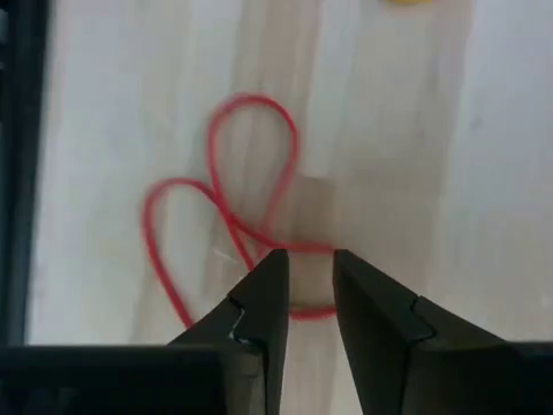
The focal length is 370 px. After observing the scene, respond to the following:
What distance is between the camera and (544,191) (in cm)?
10.4

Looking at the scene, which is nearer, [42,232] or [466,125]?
[466,125]

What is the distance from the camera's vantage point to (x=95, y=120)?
5.22 inches

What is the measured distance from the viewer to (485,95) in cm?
10.5

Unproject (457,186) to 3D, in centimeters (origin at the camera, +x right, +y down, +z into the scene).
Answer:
(5.3, -0.6, 10.9)

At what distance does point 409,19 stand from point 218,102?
6.3cm

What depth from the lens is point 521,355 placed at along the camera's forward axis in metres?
0.04

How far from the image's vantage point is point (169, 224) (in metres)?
0.13

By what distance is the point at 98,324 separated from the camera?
138mm

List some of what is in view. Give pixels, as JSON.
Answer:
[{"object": "red band", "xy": [225, 196]}]

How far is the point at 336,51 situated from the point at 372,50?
11mm

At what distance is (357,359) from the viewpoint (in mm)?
86

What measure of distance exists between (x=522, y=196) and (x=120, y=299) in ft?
0.44

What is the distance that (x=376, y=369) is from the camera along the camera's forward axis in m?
0.08

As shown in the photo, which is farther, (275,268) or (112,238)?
(112,238)

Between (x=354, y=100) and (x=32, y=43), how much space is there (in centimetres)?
11.7

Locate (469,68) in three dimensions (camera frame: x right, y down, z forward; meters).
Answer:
(0.055, -0.040, 0.106)

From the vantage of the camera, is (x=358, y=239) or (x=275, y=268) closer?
(x=275, y=268)
